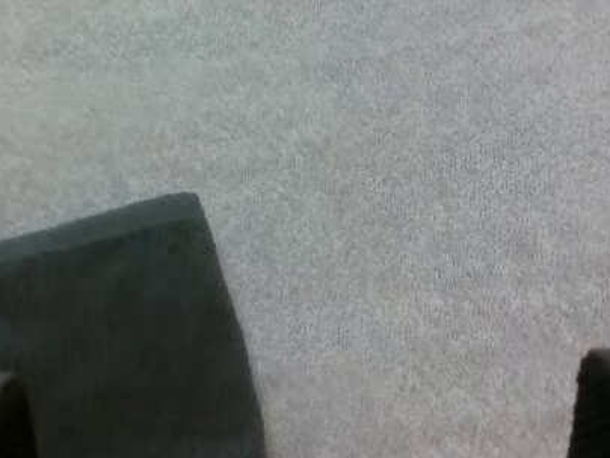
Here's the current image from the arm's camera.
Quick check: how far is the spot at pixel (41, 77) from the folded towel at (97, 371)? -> Around 6.5 in.
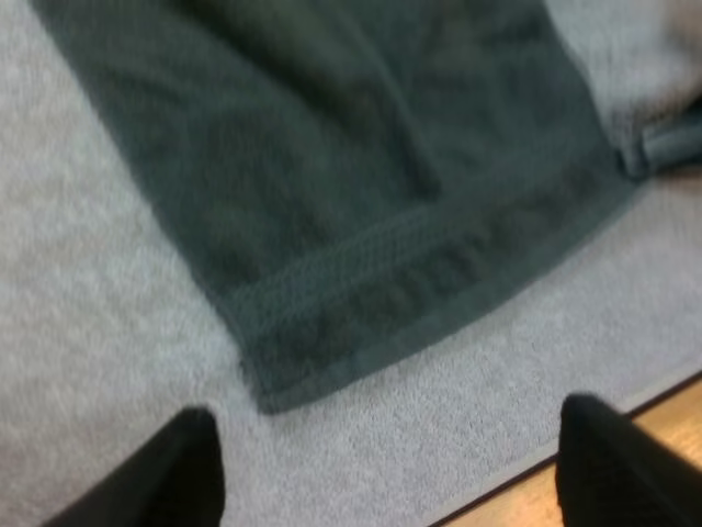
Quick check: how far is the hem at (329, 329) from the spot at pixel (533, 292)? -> Around 4.9 in.
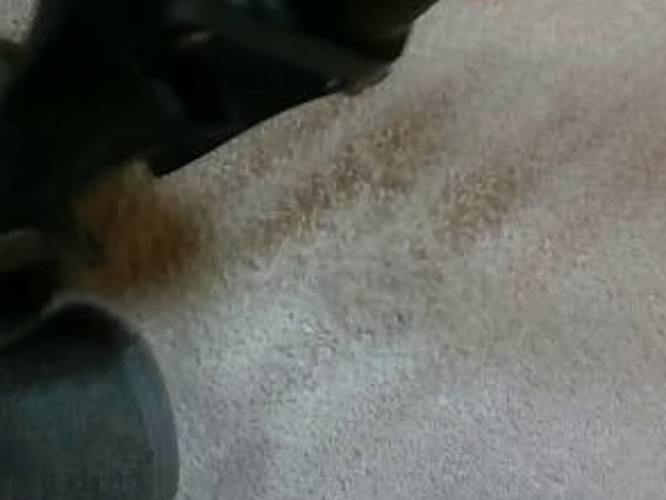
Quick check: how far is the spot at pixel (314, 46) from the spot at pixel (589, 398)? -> Around 7.8 in.
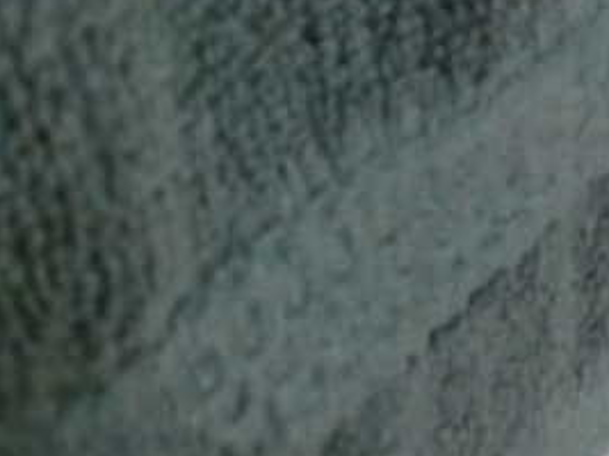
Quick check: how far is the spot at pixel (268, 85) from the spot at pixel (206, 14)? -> Around 0.3 in.
